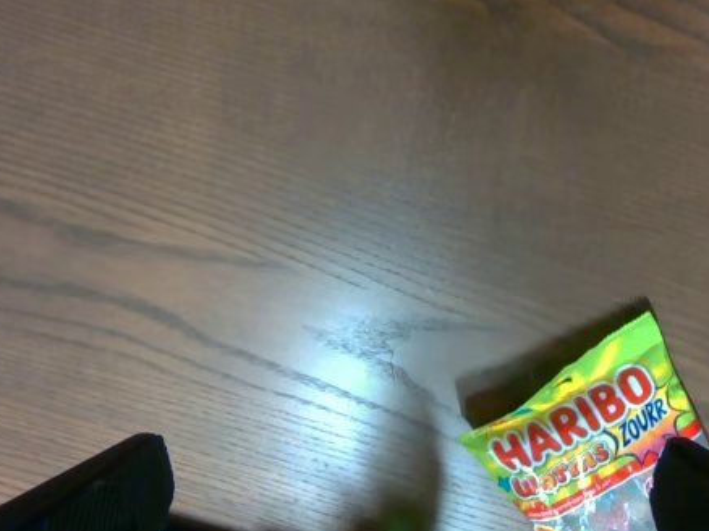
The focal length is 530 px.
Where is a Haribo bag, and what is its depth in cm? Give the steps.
Pixel: (567, 454)
Opposite edges: (533, 521), (693, 411)
Apparent size = √((693 - 533)² + (521 - 411)²) = 194 px
True size ≈ 12.4 cm
Distance from the camera = focal length · true size / apparent size = 530 · 12.4 / 194 = 33.9 cm
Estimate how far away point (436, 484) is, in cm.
36.5
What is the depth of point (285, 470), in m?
0.370
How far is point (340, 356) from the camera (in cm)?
35.1
